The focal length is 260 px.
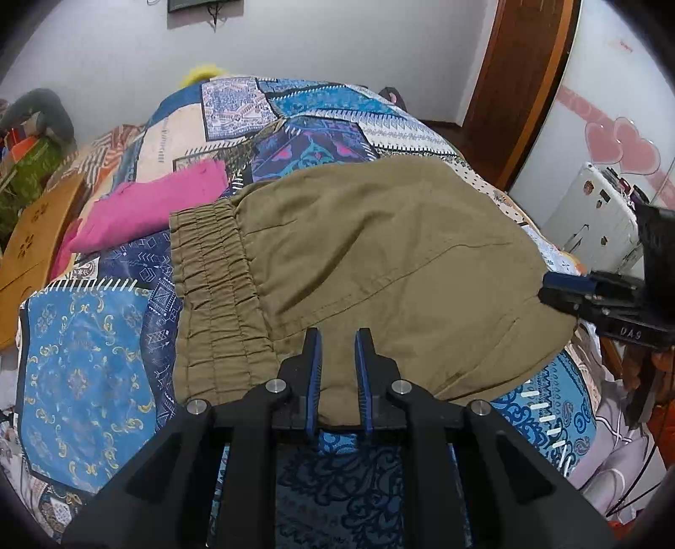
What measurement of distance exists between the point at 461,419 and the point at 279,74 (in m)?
1.713

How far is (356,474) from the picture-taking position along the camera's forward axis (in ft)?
0.285

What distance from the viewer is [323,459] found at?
0.093 m

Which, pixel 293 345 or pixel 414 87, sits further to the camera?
pixel 414 87

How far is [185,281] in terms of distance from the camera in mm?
151

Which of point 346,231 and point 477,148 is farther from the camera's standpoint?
point 477,148

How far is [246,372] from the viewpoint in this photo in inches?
4.60

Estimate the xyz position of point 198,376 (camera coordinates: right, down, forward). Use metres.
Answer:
(-0.072, 0.054, 0.111)

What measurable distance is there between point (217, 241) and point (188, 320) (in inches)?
2.47

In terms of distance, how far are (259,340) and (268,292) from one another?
0.032 m

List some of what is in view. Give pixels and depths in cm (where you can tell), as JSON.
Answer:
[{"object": "elastic waistband", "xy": [211, 287], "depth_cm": 15.2}, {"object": "white appliance", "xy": [591, 215]}, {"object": "patchwork bedspread", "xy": [85, 372]}, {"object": "wooden tray", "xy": [34, 236]}, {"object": "wooden door", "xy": [515, 84], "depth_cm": 124.8}, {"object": "folded pink garment", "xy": [148, 207], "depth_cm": 27.0}]

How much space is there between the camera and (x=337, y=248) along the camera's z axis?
0.181 metres

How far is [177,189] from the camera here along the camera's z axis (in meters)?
0.304

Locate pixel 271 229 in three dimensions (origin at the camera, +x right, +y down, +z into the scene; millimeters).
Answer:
(-49, -31, 185)

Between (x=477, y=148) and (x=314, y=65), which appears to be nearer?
(x=314, y=65)

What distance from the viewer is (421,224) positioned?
0.702ft

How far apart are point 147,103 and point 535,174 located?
217.1 centimetres

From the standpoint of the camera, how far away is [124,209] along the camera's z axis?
260mm
